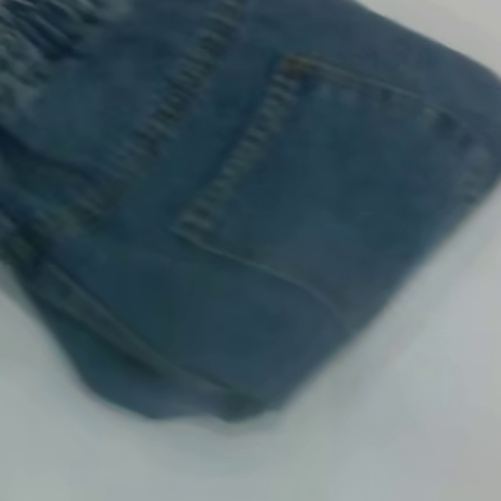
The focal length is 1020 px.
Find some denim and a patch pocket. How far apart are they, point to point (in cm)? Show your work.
Denim: at (210, 157), depth ~ 51.9 cm
Patch pocket: at (348, 172), depth ~ 51.6 cm
Gap across the image ~ 6.9 cm
Depth gap = 51.9 - 51.6 = 0.3 cm
Distance = sqrt(gap across the image**2 + depth gap**2) = sqrt(6.9**2 + 0.3**2) = 6.9 cm
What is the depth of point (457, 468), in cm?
47.2
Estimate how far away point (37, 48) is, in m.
0.539
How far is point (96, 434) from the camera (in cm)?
47.7
